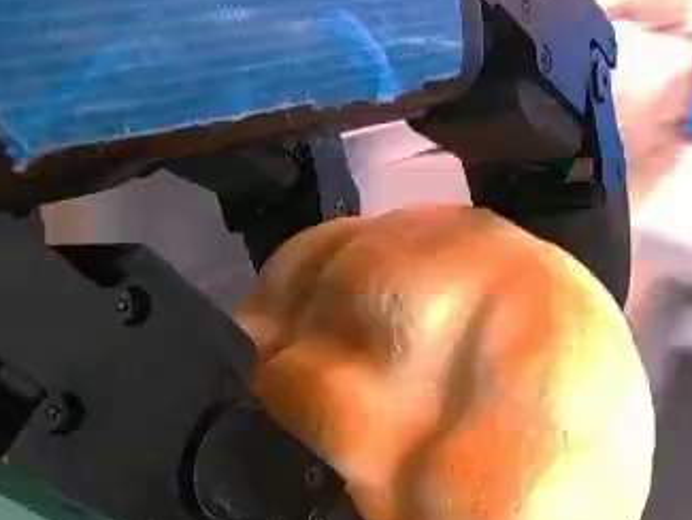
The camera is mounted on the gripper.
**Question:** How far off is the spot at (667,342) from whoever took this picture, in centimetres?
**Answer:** 105.1 cm

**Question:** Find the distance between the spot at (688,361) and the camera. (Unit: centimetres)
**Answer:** 110.8 cm

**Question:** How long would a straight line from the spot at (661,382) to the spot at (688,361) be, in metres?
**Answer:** 0.050 m

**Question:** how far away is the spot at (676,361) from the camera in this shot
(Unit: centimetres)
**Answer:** 110.8 cm

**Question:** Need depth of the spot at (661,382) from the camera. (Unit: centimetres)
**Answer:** 113.0 cm

